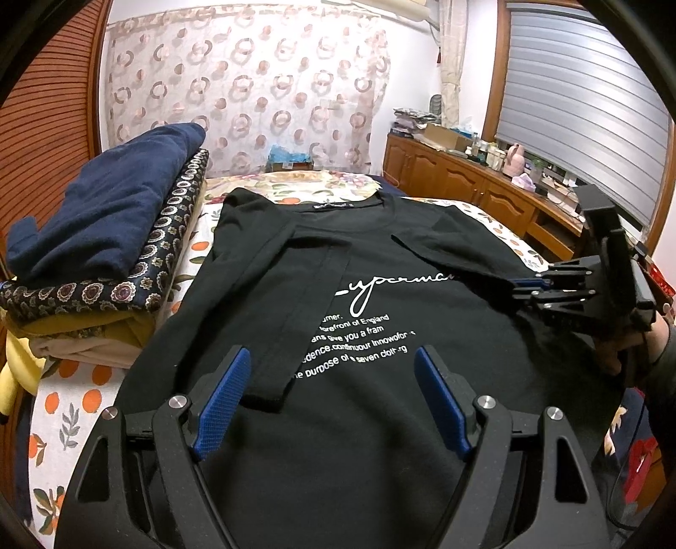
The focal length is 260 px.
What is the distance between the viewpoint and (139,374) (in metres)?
0.113

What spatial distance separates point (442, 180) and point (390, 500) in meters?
1.711

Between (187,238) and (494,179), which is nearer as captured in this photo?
(187,238)

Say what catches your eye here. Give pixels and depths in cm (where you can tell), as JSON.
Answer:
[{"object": "white lettering", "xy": [359, 333], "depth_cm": 19.3}, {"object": "fruit-pattern bedsheet", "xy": [63, 405]}, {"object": "black T-shirt", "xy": [359, 295], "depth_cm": 22.6}]

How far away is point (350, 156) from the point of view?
1.908 m

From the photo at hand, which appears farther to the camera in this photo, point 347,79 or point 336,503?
point 347,79

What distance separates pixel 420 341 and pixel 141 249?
0.710 feet

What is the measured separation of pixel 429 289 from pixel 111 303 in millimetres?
259

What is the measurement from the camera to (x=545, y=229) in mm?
903

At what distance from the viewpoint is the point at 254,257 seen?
0.221 meters

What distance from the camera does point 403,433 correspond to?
0.132 metres

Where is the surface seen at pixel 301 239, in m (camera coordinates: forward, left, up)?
(0.266, 0.032, 0.048)

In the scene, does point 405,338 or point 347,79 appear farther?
point 347,79

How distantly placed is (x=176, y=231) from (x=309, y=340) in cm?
13.5

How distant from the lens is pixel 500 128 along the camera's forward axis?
1.320m

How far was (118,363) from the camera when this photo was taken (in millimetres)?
134

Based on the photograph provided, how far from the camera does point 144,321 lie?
0.455 feet

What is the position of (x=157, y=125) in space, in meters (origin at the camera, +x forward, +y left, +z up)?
(1.278, 1.249, 1.148)
